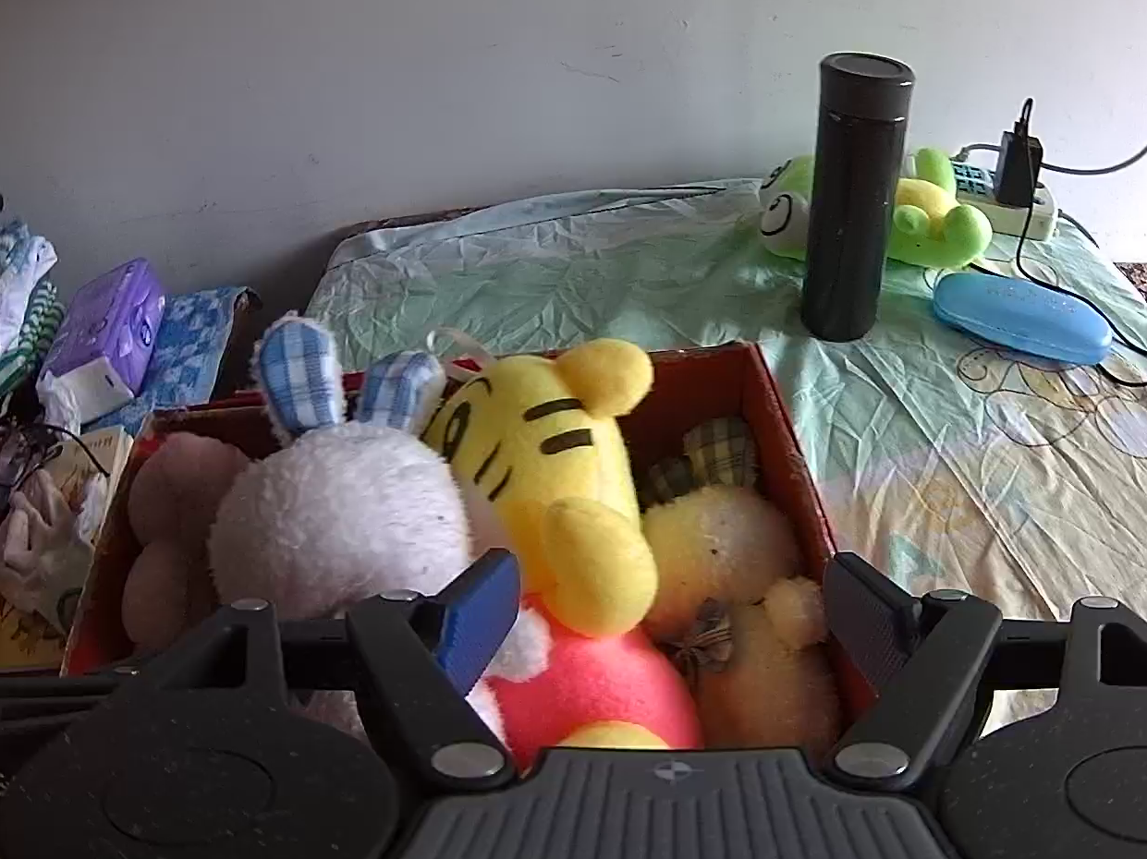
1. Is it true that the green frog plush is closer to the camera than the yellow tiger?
no
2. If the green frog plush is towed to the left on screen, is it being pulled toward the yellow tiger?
yes
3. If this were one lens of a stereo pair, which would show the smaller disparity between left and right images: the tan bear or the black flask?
the black flask
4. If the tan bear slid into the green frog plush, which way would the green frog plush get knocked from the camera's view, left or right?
right
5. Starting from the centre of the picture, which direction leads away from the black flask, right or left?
left
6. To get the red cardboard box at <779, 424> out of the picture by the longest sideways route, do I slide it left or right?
left
